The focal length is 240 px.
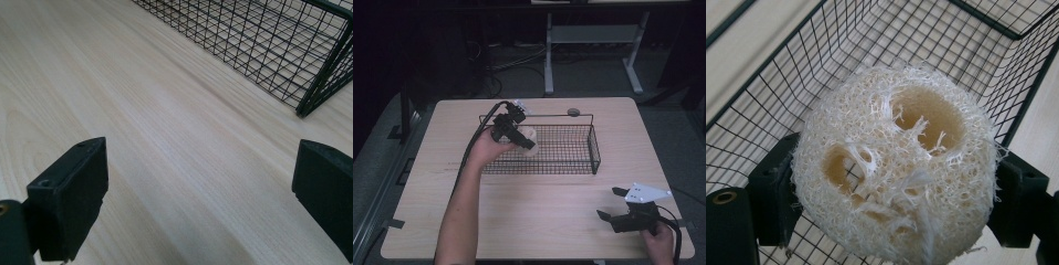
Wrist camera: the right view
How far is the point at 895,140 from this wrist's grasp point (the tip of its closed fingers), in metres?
0.047

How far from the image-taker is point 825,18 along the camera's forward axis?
9.27 inches

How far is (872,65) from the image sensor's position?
234 millimetres

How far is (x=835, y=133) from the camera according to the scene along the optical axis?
6.8cm

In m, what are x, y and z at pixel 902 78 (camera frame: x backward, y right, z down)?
(-0.076, 0.006, -0.017)

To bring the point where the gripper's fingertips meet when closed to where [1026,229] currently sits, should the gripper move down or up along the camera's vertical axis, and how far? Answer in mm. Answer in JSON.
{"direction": "down", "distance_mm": 21}

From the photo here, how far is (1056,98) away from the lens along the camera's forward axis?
254mm

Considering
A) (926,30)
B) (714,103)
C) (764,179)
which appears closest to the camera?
(764,179)

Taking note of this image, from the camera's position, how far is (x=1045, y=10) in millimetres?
271

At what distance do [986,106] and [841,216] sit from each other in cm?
21.4

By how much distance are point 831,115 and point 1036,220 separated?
68 mm

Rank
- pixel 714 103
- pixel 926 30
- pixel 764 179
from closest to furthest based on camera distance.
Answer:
pixel 764 179 → pixel 714 103 → pixel 926 30

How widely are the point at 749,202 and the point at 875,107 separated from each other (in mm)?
43

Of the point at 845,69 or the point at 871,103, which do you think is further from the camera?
the point at 845,69

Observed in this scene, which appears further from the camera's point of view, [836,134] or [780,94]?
[780,94]

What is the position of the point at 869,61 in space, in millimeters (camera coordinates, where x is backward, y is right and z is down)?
(-235, -13, -70)

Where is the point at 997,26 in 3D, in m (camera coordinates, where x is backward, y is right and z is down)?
(-0.263, 0.122, -0.113)

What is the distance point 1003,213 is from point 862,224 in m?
0.046

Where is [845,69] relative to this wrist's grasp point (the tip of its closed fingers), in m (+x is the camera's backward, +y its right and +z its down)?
(-0.115, -0.037, -0.068)

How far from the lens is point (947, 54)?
0.815 ft

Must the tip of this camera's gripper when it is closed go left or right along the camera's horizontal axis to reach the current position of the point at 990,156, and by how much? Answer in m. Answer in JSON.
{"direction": "right", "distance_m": 0.030}

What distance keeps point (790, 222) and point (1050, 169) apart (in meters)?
0.245

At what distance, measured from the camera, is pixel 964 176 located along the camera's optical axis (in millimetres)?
67

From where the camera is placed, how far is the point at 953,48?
251 millimetres

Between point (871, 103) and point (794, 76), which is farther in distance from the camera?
point (794, 76)

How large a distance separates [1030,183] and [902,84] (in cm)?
4.7

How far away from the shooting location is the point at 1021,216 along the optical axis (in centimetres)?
7.4
